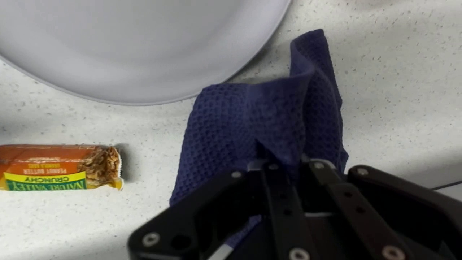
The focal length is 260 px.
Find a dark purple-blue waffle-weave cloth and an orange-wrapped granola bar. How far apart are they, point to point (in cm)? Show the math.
Dark purple-blue waffle-weave cloth: at (260, 119), depth ≈ 12.9 cm
Orange-wrapped granola bar: at (60, 167), depth ≈ 23.8 cm
Difference across the image ≈ 17.3 cm
Depth difference = 23.8 - 12.9 = 10.9 cm
Straight-line distance = sqrt(difference across the image^2 + depth difference^2) = sqrt(17.3^2 + 10.9^2) = 20.4 cm
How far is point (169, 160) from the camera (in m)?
0.295
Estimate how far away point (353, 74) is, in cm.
28.2
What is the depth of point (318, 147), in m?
0.142
